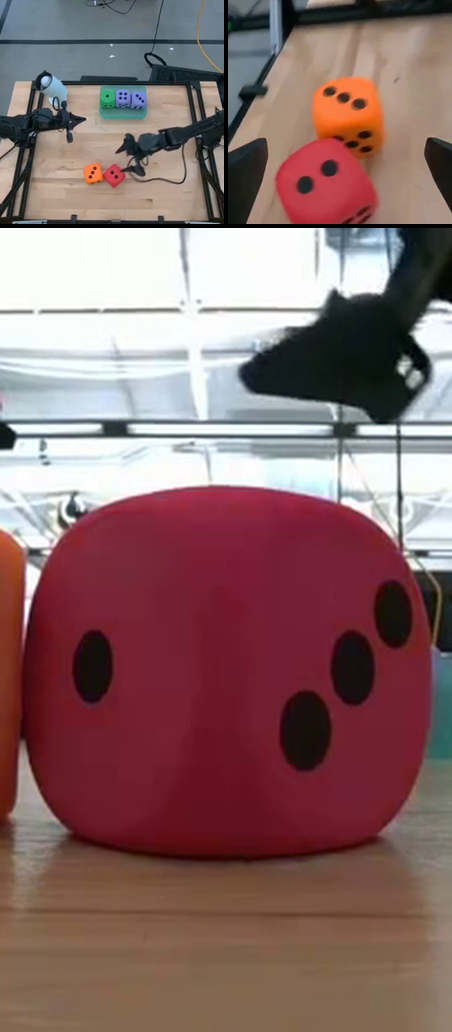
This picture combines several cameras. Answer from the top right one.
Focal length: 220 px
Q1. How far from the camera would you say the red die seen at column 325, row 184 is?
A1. 7.4 in.

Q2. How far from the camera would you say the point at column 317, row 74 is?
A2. 16.1 in.

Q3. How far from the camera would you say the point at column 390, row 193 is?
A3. 10.1 in.

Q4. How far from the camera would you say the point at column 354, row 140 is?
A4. 10.0 in.

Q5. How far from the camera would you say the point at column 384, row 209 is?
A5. 9.7 in.

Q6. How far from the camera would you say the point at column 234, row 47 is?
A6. 20.8 in.

